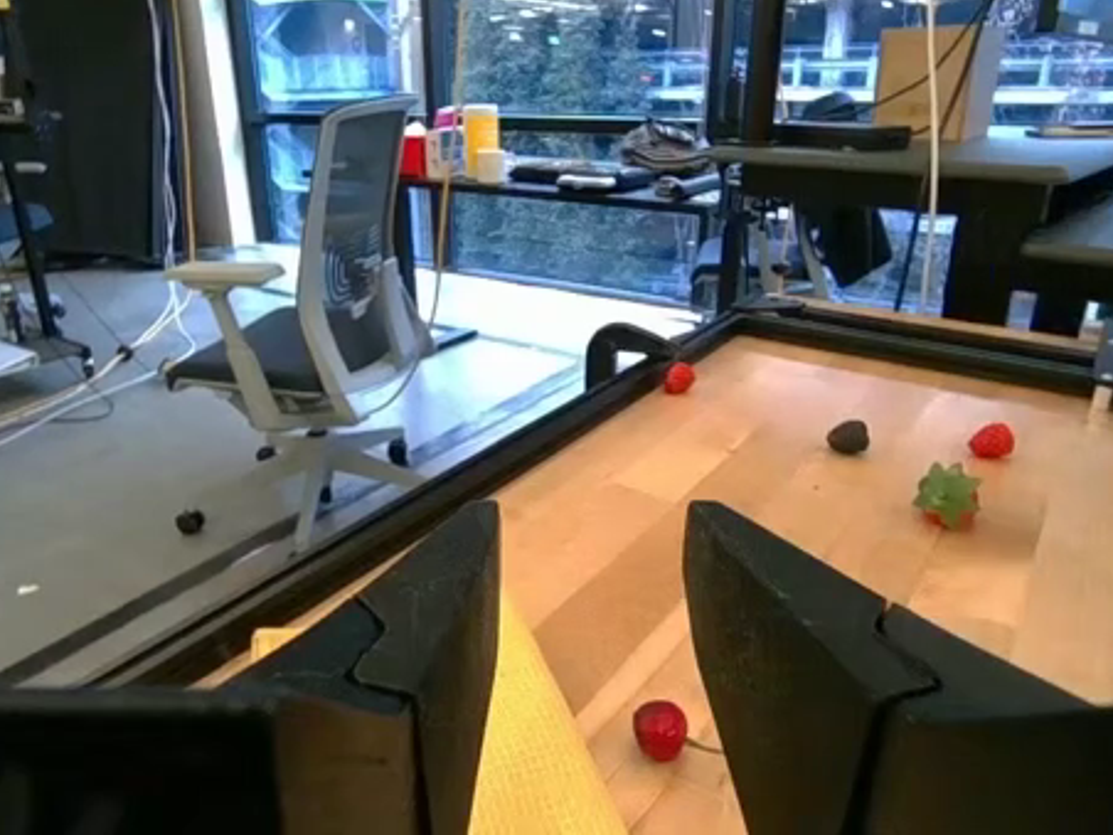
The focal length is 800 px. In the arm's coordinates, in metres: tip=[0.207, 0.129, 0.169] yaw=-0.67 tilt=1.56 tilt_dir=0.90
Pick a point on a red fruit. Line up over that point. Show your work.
Red fruit: at (656, 720)
Spot straight below the gripper: below the image
Offset right in the image ≈ 0.044 m
Offset up in the image ≈ 0.154 m
Image right, in the arm's axes = (cos(yaw), sin(yaw)) = (cos(-0.67), sin(-0.67)) = (0.784, -0.621)
Image up, in the arm's axes = (-sin(yaw), cos(yaw)) = (0.621, 0.784)
Move = offset right · image right + offset up · image up = 0.044 · (0.784, -0.621) + 0.154 · (0.621, 0.784) = (0.130, 0.093) m
Target = tip + move = (0.207, 0.129) + (0.130, 0.093) = (0.337, 0.222) m
Length of the move = √(0.130² + 0.093²) = 0.160 m
Lined up already (within 0.02 m)? 0.160 ≥ 0.02, so no
